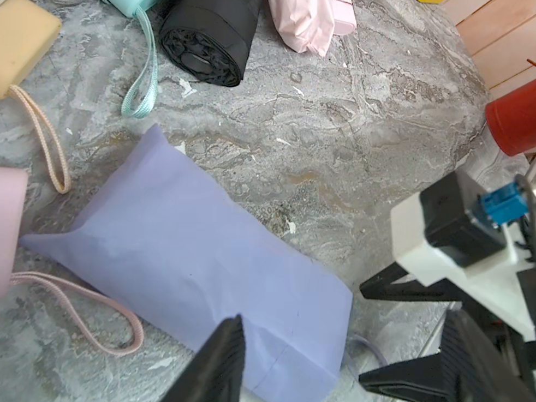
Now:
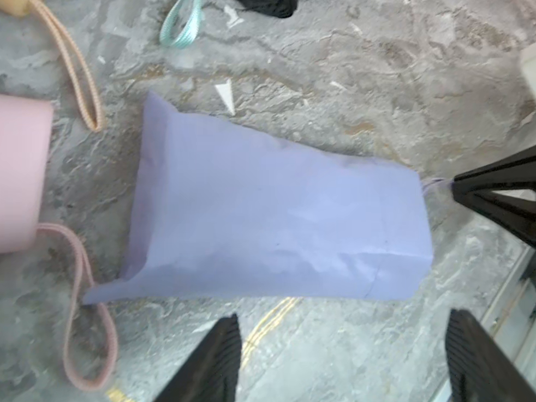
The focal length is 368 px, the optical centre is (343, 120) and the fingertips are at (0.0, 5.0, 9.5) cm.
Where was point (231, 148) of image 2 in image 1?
[183, 201]
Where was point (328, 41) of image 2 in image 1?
[273, 103]
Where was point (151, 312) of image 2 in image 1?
[108, 352]
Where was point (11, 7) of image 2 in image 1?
out of view
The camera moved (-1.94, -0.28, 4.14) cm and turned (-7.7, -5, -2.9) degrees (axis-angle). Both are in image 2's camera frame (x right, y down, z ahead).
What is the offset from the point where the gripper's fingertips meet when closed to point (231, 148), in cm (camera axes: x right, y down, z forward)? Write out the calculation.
In image 1: (183, 201)
Lens distortion: small, but non-square pixels can throw off triangulation
Depth ≈ 16.9 cm
Right of the camera = (x − centre x) × depth / focal length = (231 − 343) × 16.9 / 368 = -5.1 cm
Down from the camera = (y − centre y) × depth / focal length = (148 − 120) × 16.9 / 368 = 1.3 cm
From the fingertips = (right, down, depth) − fingertips = (-5.1, 1.3, 16.9) − (0.0, 5.0, 9.5) = (-5.1, -3.7, 7.4) cm
Is that point where the fingertips would close? no
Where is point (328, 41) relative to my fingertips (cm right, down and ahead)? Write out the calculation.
In image 1: (273, 103)
Lens distortion: small
Corrected for the turn = (273, 103) rotated by (7.7, 5, 2.9) degrees = (307, 51)
Parallax in x = 307 − 328 = -21 px
Pixels from centre = 307 − 343 = -36 px
Depth = (focal length × move right − pixels from centre × move ahead) / parallax = (368 × (-1.94) − (-36) × 4.14) / (-21) = (-713.92 − (-149.04)) / (-21) = -564.88 / (-21) = 26.9 cm
Right of the camera ≈ -1.1 cm
Down from the camera ≈ -5.4 cm
From the fingertips = (right, down, depth) − fingertips = (-1.1, -5.4, 26.9) − (0.0, 5.0, 9.5) = (-1.1, -10.4, 17.4) cm
Is that point where the fingertips would close? no
